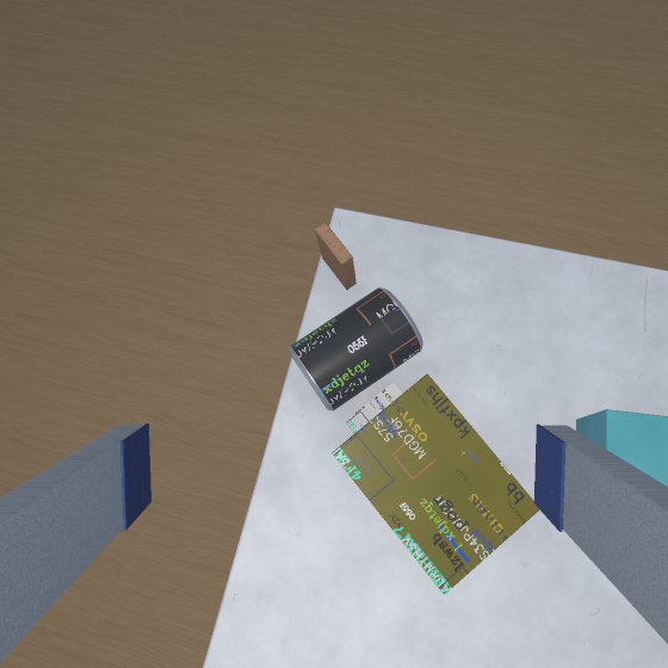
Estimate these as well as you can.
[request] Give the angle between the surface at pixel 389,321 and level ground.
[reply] 8°
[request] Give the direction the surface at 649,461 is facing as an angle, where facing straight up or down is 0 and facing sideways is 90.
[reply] 0°
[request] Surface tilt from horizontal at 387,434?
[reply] 9°
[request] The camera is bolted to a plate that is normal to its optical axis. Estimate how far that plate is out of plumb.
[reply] 73°
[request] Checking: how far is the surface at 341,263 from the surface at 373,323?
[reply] 6.8 centimeters
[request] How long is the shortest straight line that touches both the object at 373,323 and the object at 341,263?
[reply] 3.0 centimeters
